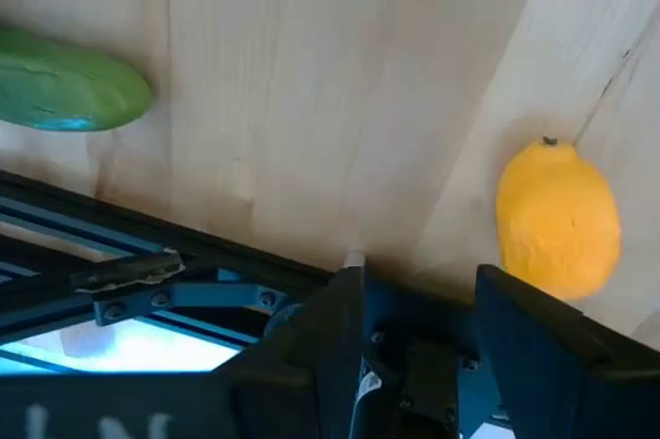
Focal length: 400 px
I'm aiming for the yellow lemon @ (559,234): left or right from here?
Right

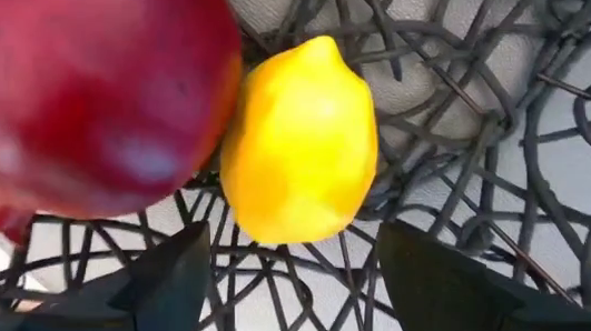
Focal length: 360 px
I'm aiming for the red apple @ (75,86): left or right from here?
Left

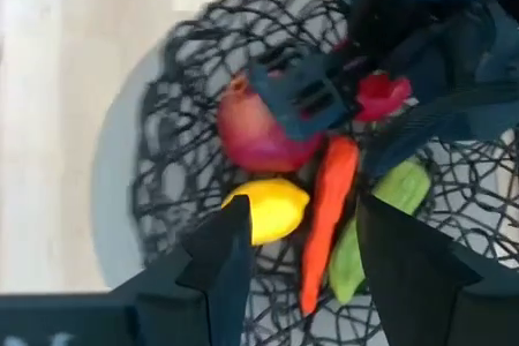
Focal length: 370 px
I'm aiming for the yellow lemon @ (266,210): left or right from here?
Left

